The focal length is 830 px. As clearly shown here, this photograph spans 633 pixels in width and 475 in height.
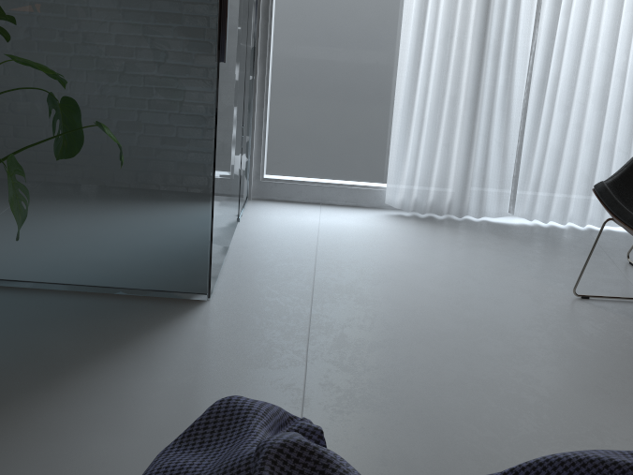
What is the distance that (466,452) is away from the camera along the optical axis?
7.11 feet

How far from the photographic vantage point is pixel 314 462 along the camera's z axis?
3.22 feet

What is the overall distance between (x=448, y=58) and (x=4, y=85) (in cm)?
193

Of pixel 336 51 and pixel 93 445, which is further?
pixel 336 51

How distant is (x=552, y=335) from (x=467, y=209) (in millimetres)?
1252

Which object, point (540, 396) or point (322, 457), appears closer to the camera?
point (322, 457)

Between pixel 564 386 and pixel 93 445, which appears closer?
pixel 93 445

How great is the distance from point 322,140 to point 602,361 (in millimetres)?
1826

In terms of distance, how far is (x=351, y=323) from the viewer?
112 inches

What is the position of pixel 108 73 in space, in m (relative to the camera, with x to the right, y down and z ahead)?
(-0.67, -0.53, 2.68)

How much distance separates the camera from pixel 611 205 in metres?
2.95

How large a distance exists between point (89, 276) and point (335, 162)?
4.96 ft

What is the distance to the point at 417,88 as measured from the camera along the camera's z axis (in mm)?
3786

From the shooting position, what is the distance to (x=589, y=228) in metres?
3.99

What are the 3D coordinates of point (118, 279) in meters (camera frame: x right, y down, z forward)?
(-0.69, 0.14, 2.93)

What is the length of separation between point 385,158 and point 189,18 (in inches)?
64.4

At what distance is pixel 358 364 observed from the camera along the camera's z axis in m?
2.57

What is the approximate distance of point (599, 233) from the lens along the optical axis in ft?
10.1

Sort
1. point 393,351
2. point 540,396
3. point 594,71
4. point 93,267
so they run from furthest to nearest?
point 594,71
point 93,267
point 393,351
point 540,396

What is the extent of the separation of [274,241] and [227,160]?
0.55 meters

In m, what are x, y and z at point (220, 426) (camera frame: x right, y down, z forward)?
(-0.13, 0.25, 1.15)

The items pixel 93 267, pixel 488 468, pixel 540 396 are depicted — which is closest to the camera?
pixel 488 468

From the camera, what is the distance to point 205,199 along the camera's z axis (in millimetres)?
2814
